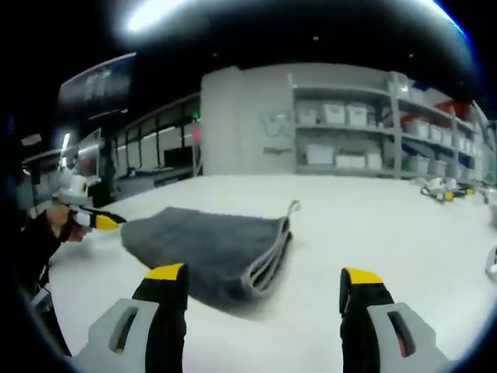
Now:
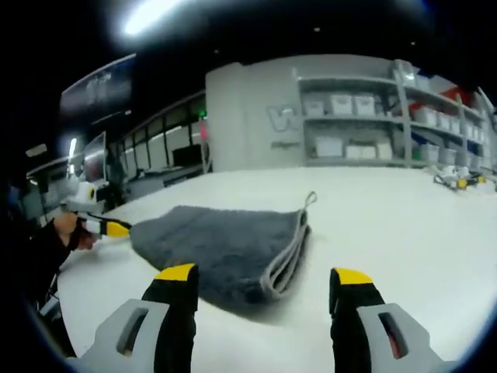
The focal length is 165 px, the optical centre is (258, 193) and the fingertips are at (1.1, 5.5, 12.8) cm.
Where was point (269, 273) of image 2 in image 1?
[249, 273]
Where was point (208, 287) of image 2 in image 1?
[195, 285]
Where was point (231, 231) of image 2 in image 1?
[219, 233]
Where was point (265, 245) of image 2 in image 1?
[249, 248]
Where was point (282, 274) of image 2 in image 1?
[262, 275]
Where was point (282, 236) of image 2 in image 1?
[264, 240]
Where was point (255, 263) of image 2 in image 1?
[237, 264]
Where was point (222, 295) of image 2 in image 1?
[208, 292]
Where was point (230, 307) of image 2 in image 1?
[213, 302]
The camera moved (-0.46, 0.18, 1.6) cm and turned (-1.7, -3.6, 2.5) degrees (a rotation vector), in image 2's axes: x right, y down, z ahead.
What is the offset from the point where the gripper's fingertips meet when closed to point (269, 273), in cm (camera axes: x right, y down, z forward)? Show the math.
Same point in image 1: (249, 273)
Lens distortion: small
Without the rotation = (249, 273) rotated by (1.7, 3.6, -2.5) degrees = (263, 267)
Disparity in x = 263 - 269 = -6 px, too small to triangulate
Depth ≈ 13.3 cm
Right of the camera ≈ 0.9 cm
Down from the camera ≈ 7.0 cm
From the fingertips = (right, down, depth) - fingertips = (0.9, 7.0, 13.3) - (1.1, 5.5, 12.8) = (-0.2, 1.5, 0.5) cm
Between the fingers? maybe
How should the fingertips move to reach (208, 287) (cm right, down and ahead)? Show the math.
Same point in image 1: (195, 285)
Lens distortion: too large to triangulate
Depth ≈ 15.2 cm
Right of the camera ≈ -5.5 cm
Down from the camera ≈ 10.2 cm
From the fingertips = (right, down, depth) - fingertips = (-5.5, 10.2, 15.2) - (1.1, 5.5, 12.8) = (-6.6, 4.7, 2.4) cm
Between the fingers? no
